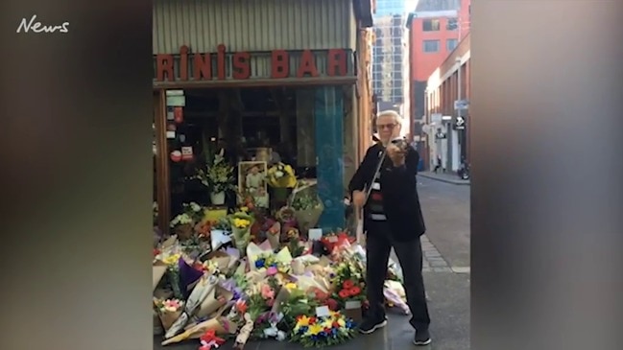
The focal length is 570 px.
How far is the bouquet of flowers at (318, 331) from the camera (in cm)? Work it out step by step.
Edges: (290, 334), (355, 326)
True size ≈ 40.7 cm
Size in pixels = sqrt((355 - 290)^2 + (334 - 326)^2) = 65 px
Distance = focal length * true size / size in pixels = 570 * 40.7 / 65 = 356.9 cm
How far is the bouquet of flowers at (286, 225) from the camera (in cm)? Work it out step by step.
Edges: (280, 207), (288, 240)
True size ≈ 31.7 cm
Size in pixels = sqrt((288 - 280)^2 + (240 - 207)^2) = 34 px
Distance = focal length * true size / size in pixels = 570 * 31.7 / 34 = 531.4 cm
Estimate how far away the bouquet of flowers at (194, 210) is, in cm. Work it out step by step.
Edges: (182, 212), (204, 212)
True size ≈ 21.6 cm
Size in pixels = 204 - 182 = 22 px
Distance = focal length * true size / size in pixels = 570 * 21.6 / 22 = 559.6 cm
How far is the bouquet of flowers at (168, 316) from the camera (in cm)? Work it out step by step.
Edges: (164, 299), (164, 331)
True size ≈ 20.3 cm
Size in pixels = 331 - 299 = 32 px
Distance = focal length * true size / size in pixels = 570 * 20.3 / 32 = 361.6 cm
